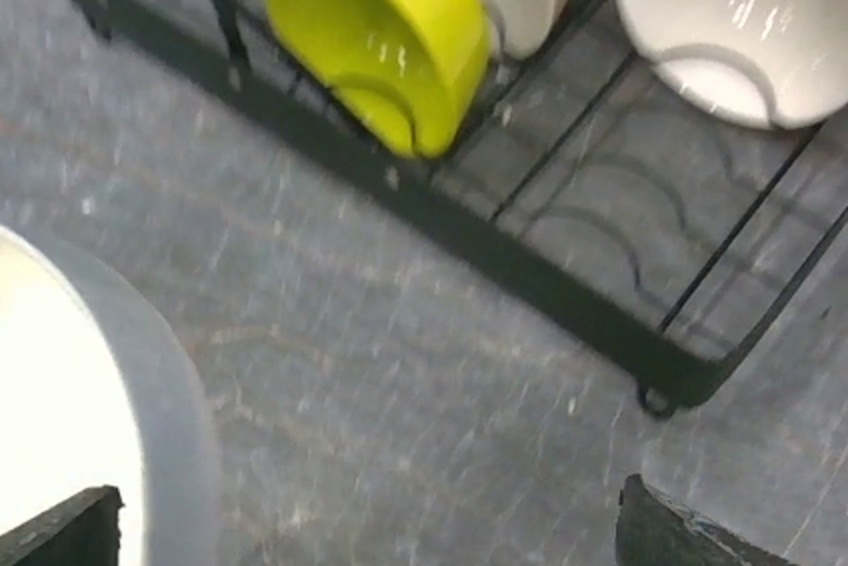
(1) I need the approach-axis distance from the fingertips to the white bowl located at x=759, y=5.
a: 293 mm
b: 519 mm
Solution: a
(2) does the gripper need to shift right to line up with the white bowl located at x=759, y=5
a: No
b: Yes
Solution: b
